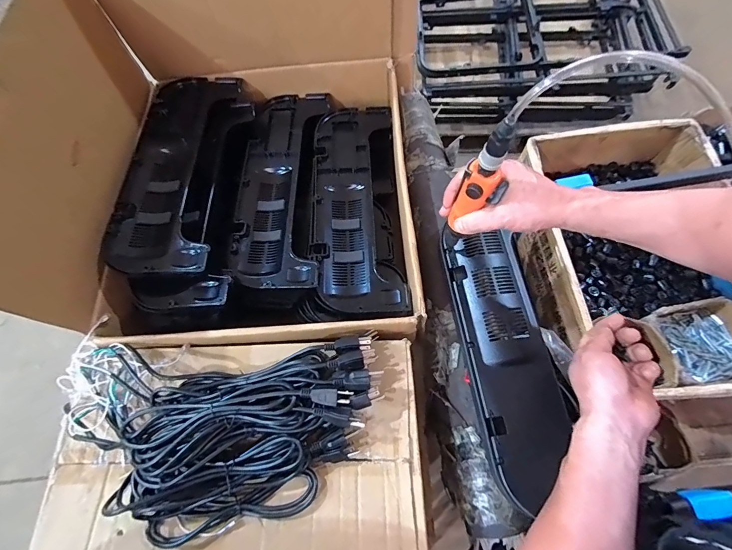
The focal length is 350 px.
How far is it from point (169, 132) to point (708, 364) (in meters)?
1.119

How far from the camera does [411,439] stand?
0.498 m

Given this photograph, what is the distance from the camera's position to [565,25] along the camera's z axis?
5.843 ft

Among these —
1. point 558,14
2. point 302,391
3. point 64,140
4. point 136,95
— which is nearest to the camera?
point 302,391

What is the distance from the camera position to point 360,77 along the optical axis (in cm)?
78.4

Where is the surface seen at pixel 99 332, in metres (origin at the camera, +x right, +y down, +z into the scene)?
(-0.435, 0.094, 0.569)

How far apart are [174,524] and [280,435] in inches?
7.53

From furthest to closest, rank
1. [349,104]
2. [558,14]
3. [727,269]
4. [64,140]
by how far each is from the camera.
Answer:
1. [558,14]
2. [349,104]
3. [64,140]
4. [727,269]

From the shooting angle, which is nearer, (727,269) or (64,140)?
(727,269)

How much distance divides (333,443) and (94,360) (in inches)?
16.00

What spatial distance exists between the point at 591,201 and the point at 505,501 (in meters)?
0.421

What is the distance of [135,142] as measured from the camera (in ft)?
2.214

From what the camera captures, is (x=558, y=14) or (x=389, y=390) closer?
(x=389, y=390)

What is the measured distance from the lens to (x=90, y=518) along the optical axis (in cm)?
50.0

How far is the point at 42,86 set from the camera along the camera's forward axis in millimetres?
495

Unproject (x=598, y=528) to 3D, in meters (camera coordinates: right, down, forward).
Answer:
(0.221, 0.242, 0.339)

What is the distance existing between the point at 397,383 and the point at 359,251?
25.9 cm

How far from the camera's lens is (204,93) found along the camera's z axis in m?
0.743

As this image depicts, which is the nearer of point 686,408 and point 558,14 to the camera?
point 686,408

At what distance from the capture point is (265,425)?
19.03 inches

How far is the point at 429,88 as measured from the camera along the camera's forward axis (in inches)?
61.54

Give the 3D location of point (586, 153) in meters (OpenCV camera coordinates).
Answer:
(0.491, -0.271, 0.798)

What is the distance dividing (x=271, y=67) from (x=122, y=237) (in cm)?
47.8
